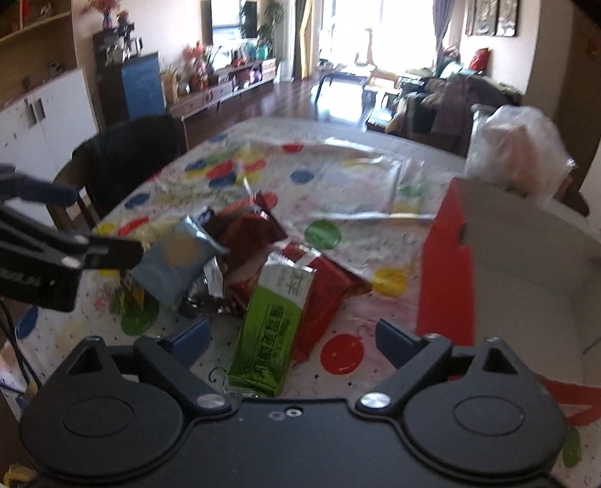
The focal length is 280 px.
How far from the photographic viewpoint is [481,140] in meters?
0.387

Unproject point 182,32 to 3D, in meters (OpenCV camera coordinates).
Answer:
(-1.223, -2.428, 2.114)

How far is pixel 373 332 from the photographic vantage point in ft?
0.823

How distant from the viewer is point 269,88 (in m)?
3.769

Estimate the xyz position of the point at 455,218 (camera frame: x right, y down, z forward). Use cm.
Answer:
(14.2, -3.4, 22.0)

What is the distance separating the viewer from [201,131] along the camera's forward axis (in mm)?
2495

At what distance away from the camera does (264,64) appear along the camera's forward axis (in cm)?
336.3

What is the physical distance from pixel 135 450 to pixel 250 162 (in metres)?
0.478

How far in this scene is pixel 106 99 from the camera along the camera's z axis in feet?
5.343

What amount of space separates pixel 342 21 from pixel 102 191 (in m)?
4.657

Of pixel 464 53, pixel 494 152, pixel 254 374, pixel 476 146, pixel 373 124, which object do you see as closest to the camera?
pixel 254 374

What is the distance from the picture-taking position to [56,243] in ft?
0.276

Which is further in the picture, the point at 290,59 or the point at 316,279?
the point at 290,59

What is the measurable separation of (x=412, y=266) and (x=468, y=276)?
152 millimetres

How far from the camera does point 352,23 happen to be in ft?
10.577

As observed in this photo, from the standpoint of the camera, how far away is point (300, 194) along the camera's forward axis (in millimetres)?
402

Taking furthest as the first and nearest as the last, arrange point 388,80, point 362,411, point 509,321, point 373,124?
point 388,80
point 373,124
point 509,321
point 362,411

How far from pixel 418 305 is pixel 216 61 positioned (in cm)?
369.0

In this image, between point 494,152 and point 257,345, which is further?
point 494,152

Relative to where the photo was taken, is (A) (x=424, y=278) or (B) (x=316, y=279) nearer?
(B) (x=316, y=279)

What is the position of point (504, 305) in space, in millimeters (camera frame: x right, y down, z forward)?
(251, 59, 264)

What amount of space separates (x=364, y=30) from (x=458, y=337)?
4844 millimetres

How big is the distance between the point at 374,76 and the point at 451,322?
4.511 m
